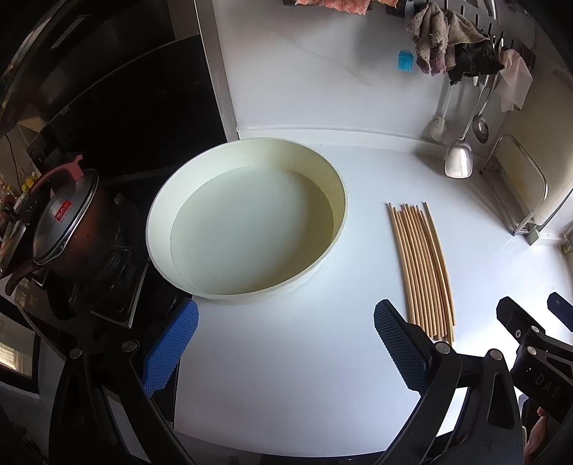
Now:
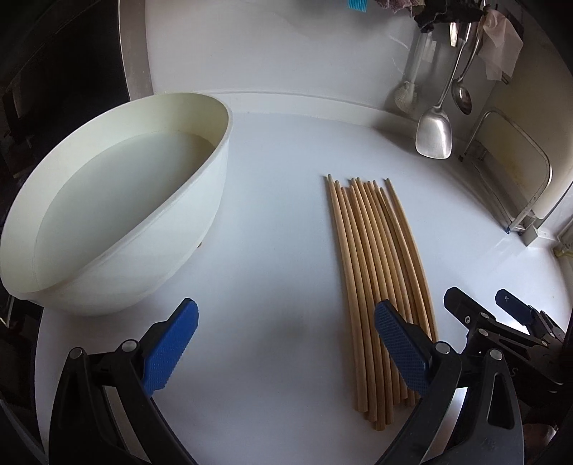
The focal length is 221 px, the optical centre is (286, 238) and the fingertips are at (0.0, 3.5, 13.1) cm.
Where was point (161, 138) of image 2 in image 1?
[266, 171]
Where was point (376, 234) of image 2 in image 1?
[420, 249]
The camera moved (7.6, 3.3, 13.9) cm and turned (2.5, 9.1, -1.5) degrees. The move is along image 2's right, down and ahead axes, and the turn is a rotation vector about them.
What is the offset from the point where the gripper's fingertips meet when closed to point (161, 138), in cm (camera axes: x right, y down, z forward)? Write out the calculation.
In image 1: (266, 171)
Lens distortion: too large to triangulate
Depth: about 23.9 cm
Right of the camera: about -16.8 cm
Down from the camera: about -13.4 cm
From the fingertips = (right, down, depth) - fingertips = (-16.8, -13.4, 23.9) - (0.0, 3.5, 13.1) = (-16.8, -16.9, 10.8) cm
Between the fingers? no
